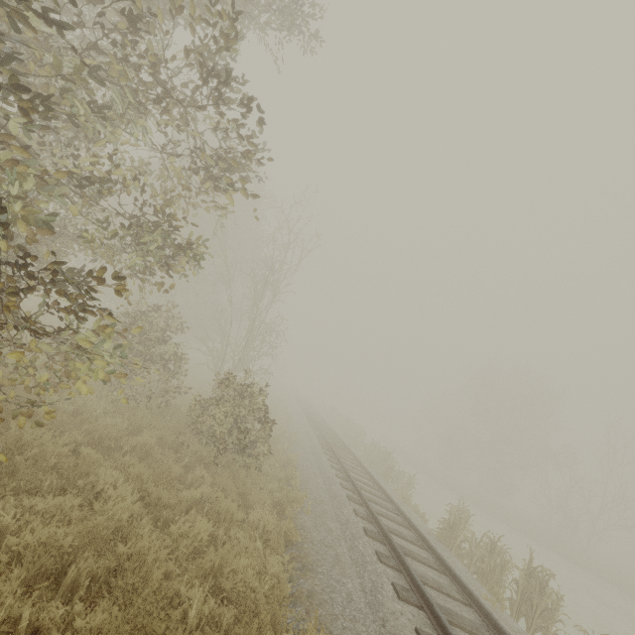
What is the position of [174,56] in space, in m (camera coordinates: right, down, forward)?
(-2.06, -3.75, 4.55)

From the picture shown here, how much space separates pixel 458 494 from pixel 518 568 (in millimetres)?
27173

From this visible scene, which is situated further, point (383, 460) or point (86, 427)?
point (383, 460)

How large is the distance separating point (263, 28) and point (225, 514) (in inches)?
443

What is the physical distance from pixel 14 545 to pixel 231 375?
552 cm

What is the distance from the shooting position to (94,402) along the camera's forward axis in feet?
24.6

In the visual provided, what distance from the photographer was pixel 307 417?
24.6 m

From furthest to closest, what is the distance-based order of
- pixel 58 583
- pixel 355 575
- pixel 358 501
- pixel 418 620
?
pixel 358 501, pixel 355 575, pixel 418 620, pixel 58 583

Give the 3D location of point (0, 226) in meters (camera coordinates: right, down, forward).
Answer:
(-2.81, -0.80, 2.81)

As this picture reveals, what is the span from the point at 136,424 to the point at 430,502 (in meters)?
20.5

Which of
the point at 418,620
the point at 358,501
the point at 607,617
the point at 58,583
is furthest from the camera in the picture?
the point at 607,617

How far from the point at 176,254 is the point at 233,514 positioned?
4.87 metres

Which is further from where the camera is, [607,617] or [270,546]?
[607,617]

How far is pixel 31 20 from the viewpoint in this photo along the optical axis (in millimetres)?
3936

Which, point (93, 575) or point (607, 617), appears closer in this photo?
point (93, 575)

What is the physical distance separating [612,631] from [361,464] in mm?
12054

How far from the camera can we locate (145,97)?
14.8ft

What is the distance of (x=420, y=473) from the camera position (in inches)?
1337

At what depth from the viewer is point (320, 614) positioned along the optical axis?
4234mm

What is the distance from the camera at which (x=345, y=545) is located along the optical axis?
6.50m

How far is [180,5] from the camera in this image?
12.4 ft

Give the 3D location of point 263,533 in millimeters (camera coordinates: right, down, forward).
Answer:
(-1037, 4139, 6090)

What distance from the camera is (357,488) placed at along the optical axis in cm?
992
